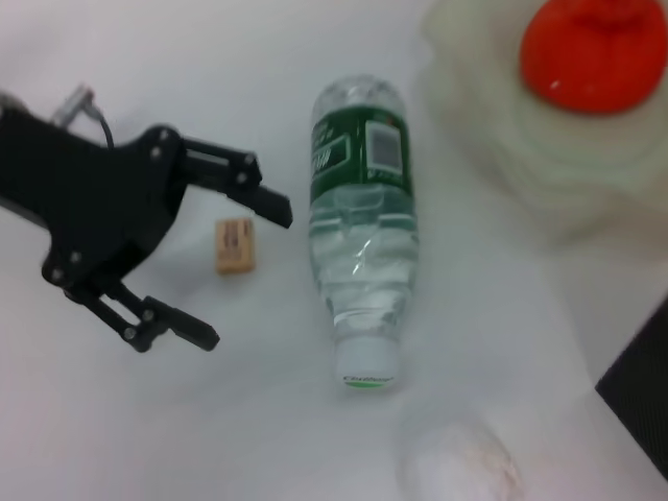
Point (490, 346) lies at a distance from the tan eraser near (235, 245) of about 159 mm.
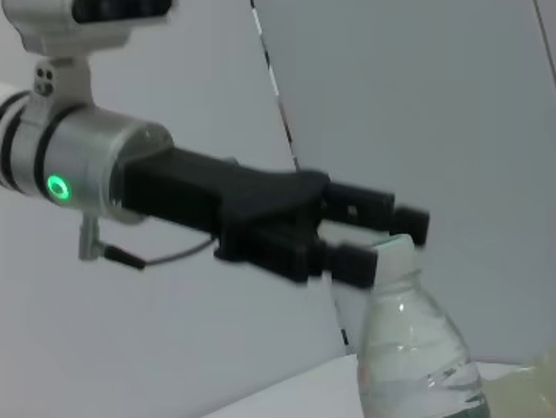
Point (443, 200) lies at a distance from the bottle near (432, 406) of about 429 mm.
